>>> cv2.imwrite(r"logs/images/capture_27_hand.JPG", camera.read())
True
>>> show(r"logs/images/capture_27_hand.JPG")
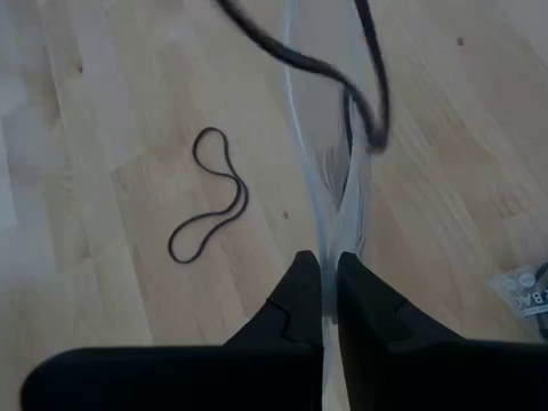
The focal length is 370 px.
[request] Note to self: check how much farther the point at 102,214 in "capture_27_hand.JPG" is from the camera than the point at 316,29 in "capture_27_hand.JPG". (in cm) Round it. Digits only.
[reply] 5
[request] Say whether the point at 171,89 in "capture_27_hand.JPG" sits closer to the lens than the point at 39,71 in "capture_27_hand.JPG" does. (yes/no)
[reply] yes
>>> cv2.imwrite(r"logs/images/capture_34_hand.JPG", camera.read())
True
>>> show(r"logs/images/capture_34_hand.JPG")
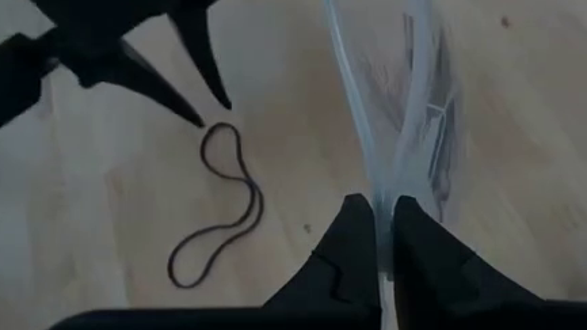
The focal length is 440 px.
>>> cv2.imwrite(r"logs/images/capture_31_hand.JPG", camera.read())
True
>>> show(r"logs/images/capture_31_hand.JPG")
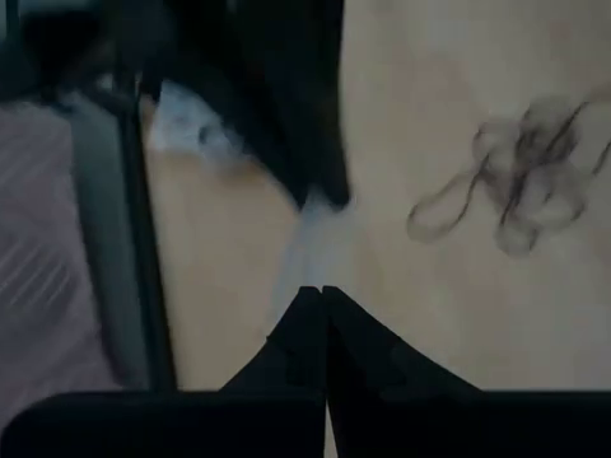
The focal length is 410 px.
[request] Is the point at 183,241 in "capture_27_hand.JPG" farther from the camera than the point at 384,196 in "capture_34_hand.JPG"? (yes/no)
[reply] yes
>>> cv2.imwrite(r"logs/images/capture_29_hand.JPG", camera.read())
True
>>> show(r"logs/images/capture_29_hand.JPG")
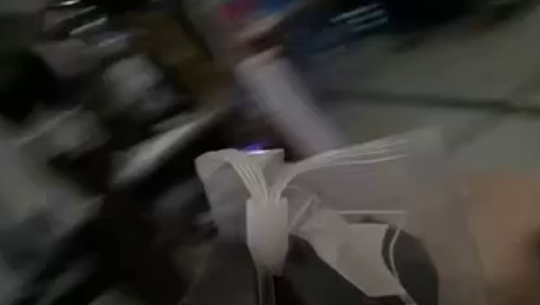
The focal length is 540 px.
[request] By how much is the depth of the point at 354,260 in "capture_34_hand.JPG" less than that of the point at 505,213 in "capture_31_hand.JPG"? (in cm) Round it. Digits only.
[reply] 27
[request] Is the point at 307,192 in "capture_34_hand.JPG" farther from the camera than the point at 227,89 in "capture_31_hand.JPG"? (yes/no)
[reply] yes
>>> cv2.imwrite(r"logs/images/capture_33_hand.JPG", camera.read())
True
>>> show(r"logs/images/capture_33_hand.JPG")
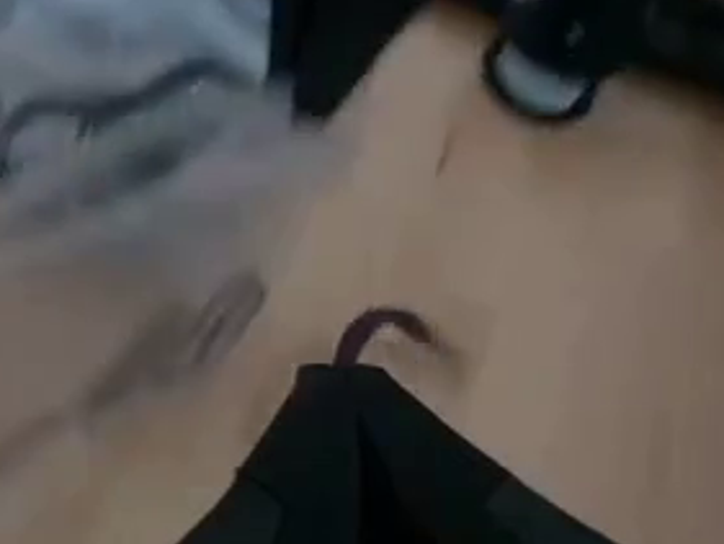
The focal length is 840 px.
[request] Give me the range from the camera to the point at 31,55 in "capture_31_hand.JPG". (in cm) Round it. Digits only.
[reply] 12
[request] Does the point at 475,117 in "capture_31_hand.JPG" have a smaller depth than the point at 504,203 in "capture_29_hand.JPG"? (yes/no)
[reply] yes
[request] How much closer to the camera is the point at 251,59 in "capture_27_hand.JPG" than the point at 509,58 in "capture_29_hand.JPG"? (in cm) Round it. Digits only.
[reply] 292
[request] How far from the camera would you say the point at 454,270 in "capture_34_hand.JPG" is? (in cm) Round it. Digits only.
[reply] 7
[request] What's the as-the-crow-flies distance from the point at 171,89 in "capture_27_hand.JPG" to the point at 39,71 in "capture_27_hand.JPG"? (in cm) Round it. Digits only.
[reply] 19
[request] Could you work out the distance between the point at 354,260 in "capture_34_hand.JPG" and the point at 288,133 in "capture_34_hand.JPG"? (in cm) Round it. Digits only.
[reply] 23
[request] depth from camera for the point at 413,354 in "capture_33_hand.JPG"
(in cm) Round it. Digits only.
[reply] 37
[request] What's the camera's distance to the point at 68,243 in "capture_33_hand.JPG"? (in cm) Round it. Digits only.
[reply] 36
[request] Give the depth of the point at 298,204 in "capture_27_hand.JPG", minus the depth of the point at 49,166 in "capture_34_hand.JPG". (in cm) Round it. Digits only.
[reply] -12
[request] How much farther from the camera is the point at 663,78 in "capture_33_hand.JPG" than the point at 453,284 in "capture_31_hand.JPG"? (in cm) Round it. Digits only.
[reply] 17
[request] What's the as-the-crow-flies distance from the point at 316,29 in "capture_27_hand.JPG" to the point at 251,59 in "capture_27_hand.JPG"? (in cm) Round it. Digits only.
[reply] 6
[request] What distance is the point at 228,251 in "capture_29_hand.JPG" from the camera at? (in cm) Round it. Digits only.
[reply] 9
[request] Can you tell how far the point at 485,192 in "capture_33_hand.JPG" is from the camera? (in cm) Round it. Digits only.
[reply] 43
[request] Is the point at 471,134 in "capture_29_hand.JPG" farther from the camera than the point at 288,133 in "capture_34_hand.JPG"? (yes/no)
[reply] yes
